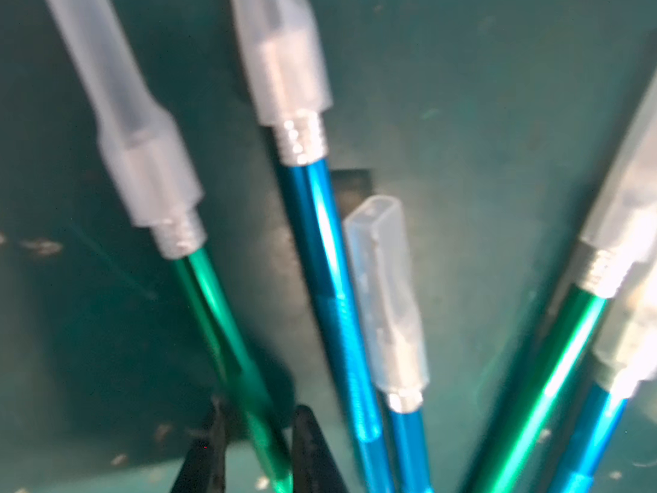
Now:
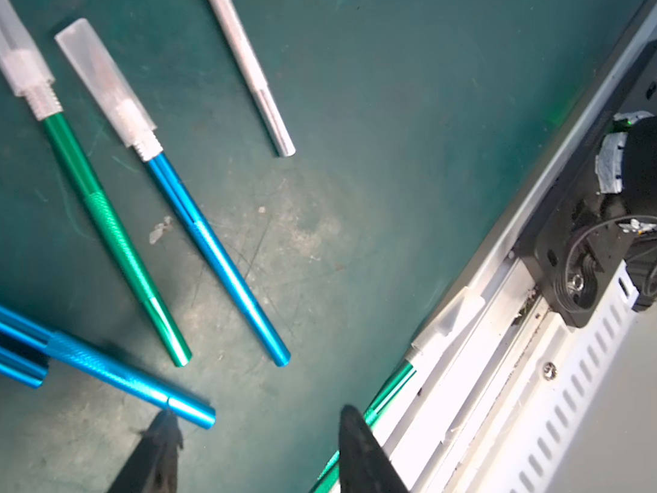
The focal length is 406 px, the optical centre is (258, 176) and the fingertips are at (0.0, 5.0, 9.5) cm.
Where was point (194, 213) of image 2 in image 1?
[589, 474]
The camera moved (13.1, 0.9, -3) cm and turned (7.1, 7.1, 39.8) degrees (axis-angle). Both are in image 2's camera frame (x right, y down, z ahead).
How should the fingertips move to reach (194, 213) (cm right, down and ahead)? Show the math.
Same point in image 1: (589, 474)
Lens distortion: small
With the camera's turn undone = (589, 474) rotated by (-7.1, -7.1, -39.8) degrees = (650, 253)
Parallax in x = 650 - 194 = 456 px
Pixels from centre = 650 - 258 = 392 px
Depth = (focal length * move right - pixels from centre * move ahead) / parallax = (406 * 13.1 - 392 * (-3)) / 456 = (5318.6 - (-1176)) / 456 = 6494.6 / 456 = 14.2 cm
Right of the camera = (x - centre x) * depth / focal length = (194 - 258) * 14.2 / 406 = -2.2 cm
Down from the camera = (y - centre y) * depth / focal length = (213 - 176) * 14.2 / 406 = 1.3 cm
Offset = (right, down, depth) - fingertips = (-2.2, 1.3, 14.2) - (0.0, 5.0, 9.5) = (-2.2, -3.7, 4.7) cm
Between the fingers? no
